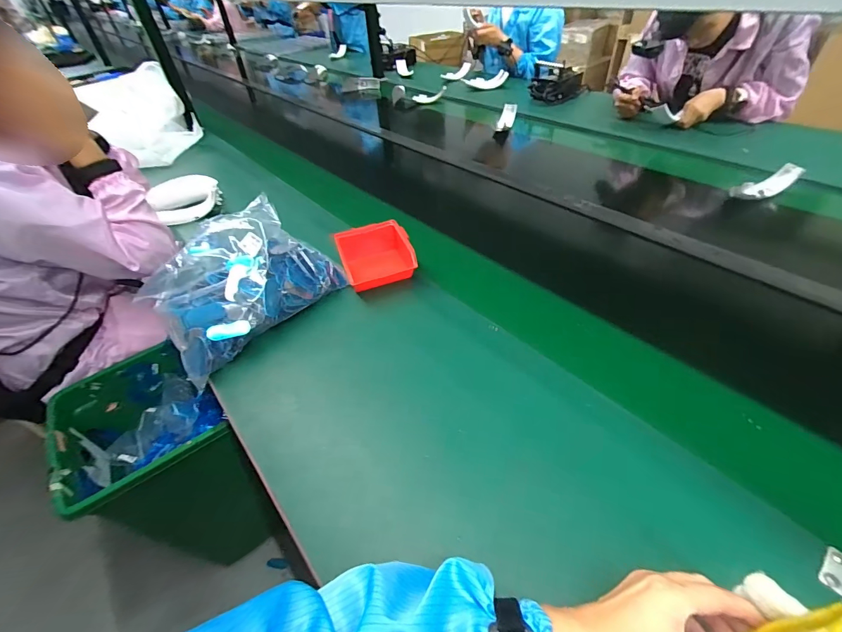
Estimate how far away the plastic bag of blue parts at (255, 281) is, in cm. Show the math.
Opposite edges: (188, 379), (342, 270)
True span ≈ 32.0 cm
Apparent span = √((342 - 188)² + (379 - 270)²) = 189 px
Focal length ≈ 380 px
Distance = focal length × true span / apparent span = 380 × 32.0 / 189 = 64.3 cm
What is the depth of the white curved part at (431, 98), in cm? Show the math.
Opposite edges: (411, 100), (446, 88)
True span ≈ 15.0 cm
Apparent span = √((446 - 411)² + (100 - 88)²) = 37 px
Distance = focal length × true span / apparent span = 380 × 15.0 / 37 = 154.1 cm
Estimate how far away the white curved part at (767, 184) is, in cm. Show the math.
Opposite edges: (732, 198), (803, 167)
True span ≈ 17.0 cm
Apparent span = √((803 - 732)² + (198 - 167)²) = 77 px
Distance = focal length × true span / apparent span = 380 × 17.0 / 77 = 83.9 cm
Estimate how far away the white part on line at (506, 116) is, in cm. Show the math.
Opposite edges: (513, 104), (501, 131)
True span ≈ 10.2 cm
Apparent span = √((513 - 501)² + (131 - 104)²) = 30 px
Distance = focal length × true span / apparent span = 380 × 10.2 / 30 = 129.2 cm
